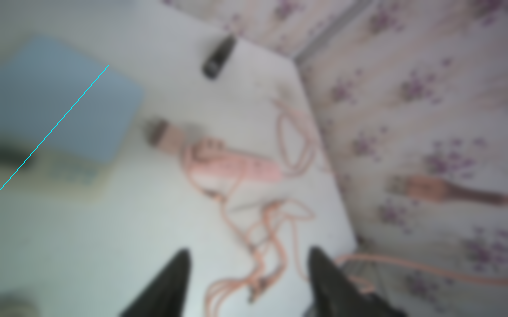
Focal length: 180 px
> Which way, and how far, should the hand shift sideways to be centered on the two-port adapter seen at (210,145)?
Left by 6.4cm.
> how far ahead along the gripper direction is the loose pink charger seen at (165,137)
About 20.8cm.
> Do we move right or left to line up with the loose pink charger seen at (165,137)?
Left.
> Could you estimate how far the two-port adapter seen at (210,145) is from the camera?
About 28.3cm.
